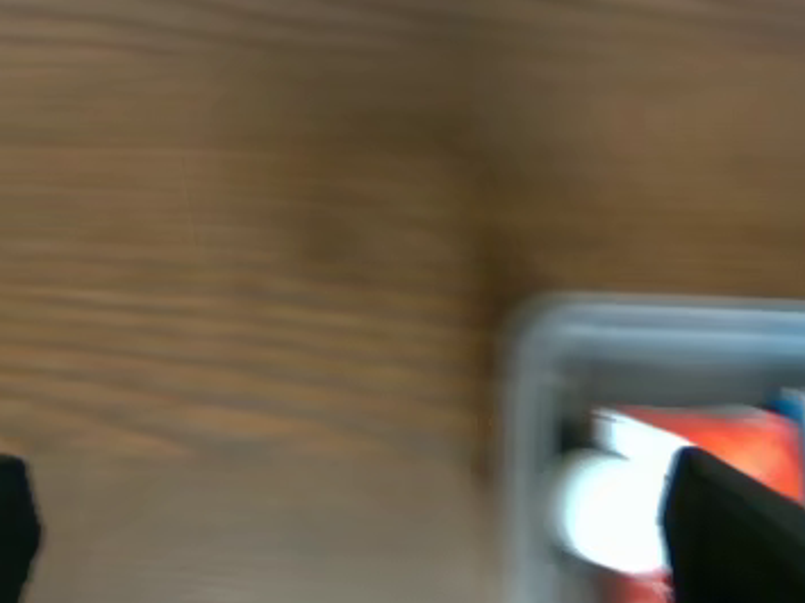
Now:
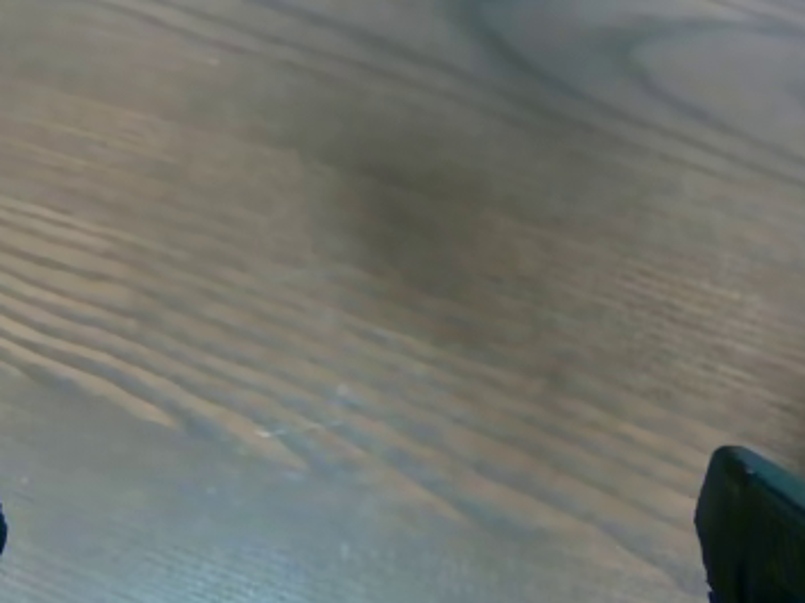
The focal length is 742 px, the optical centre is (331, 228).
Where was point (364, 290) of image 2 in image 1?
[48, 258]
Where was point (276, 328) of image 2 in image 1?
out of view
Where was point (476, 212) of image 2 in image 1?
[145, 152]
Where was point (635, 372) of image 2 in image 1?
[326, 262]
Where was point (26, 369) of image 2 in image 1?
out of view
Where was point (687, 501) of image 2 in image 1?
[397, 370]
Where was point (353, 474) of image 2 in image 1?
[69, 441]
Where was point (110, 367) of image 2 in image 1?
out of view
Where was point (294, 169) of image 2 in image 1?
out of view
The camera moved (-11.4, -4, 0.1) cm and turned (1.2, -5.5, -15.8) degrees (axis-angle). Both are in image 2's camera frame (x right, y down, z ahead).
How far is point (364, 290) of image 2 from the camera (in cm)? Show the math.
Match in image 1: (48, 258)
Lens distortion: small
Corrected for the turn = (48, 258) rotated by (-1.2, 5.5, 15.8) degrees = (126, 206)
Parallax in x = 126 - 364 = -238 px
Pixels from centre = 126 - 331 = -205 px
Depth = (focal length * move right - pixels from centre * move ahead) / parallax = (742 * (-11.4) - (-205) * 0.1) / (-238) = (-8458.8 - (-20.5)) / (-238) = -8438.3 / (-238) = 35.5 cm
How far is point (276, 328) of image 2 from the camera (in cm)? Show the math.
Match in image 1: out of view, so can't triangulate
Depth: about 34.8 cm
